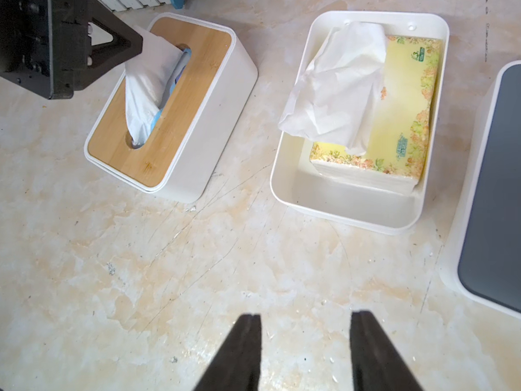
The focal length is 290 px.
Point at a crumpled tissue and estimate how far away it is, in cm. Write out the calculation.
Position in the image: (336, 88)
Opposite edges: (304, 69), (381, 94)
Size in pixels = sqrt((381 - 304)**2 + (94 - 69)**2) = 81 px
Physical size ~ 7.8 cm
Depth = focal length * physical size / size in pixels = 290 * 7.8 / 81 = 27.9 cm
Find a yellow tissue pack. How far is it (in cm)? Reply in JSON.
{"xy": [407, 114], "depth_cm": 24.0}
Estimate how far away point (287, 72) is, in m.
0.353
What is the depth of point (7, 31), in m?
0.174
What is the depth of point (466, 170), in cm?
26.9
